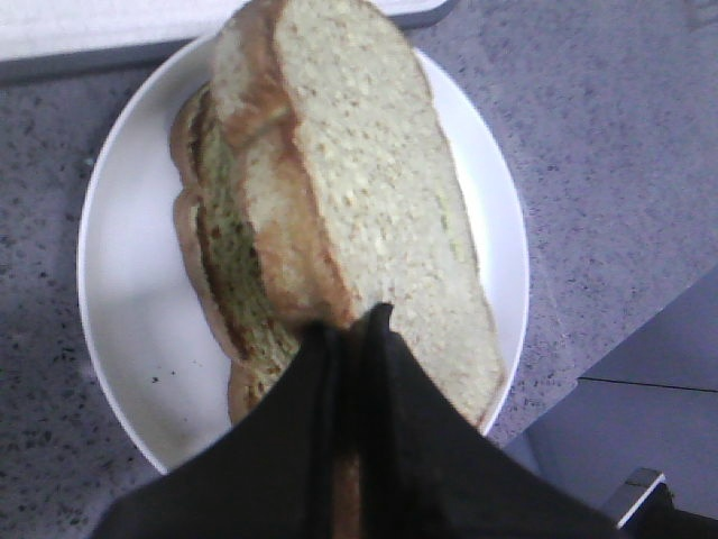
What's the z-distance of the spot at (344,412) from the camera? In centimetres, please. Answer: 10.6
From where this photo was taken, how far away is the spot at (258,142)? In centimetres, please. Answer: 11.2
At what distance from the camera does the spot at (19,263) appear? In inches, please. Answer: 6.3
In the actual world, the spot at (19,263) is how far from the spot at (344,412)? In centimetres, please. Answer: 11.2
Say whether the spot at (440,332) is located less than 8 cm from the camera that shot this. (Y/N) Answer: N
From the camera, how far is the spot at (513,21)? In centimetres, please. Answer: 29.3
